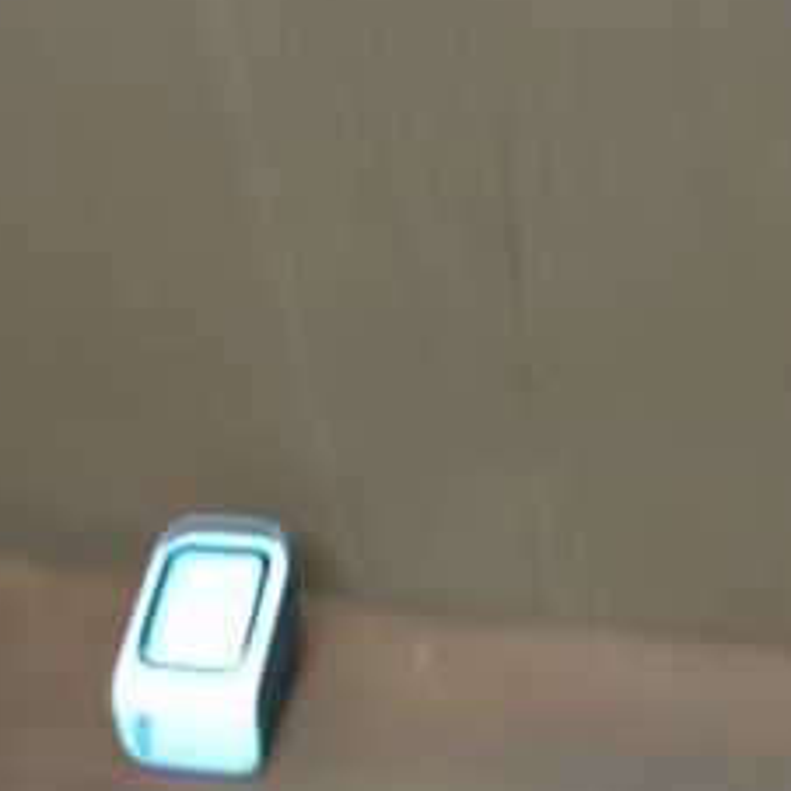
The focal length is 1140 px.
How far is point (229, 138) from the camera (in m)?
0.602
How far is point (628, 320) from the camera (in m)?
0.606
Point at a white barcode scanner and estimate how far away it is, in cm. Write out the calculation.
Pixel: (211, 645)
Edge pixels: (177, 766), (248, 521)
Span in the image = √((248 - 177)² + (766 - 521)²) = 255 px
Real span ≈ 15.2 cm
Depth = focal length × real span / span in the image = 1140 × 15.2 / 255 = 68.0 cm
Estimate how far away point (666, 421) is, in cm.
64.0
